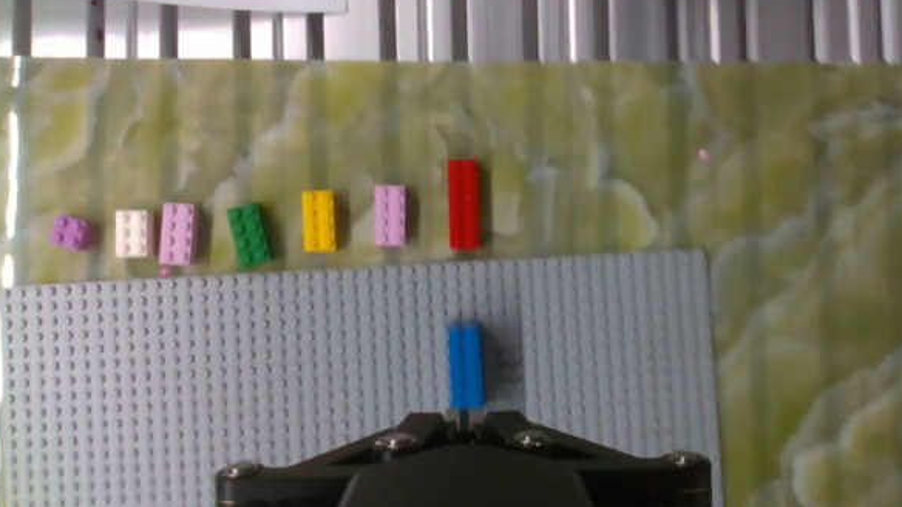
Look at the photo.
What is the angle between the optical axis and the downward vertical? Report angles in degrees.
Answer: 1°
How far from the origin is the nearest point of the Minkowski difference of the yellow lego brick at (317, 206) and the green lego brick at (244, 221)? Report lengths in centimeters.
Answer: 2 centimeters
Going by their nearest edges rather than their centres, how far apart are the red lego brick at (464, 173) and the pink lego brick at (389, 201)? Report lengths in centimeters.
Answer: 2 centimeters
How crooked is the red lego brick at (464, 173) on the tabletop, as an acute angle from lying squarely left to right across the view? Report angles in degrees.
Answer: 90°
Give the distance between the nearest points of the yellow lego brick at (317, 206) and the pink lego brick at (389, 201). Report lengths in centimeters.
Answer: 2 centimeters
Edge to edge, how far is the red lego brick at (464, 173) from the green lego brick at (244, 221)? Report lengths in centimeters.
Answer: 9 centimeters
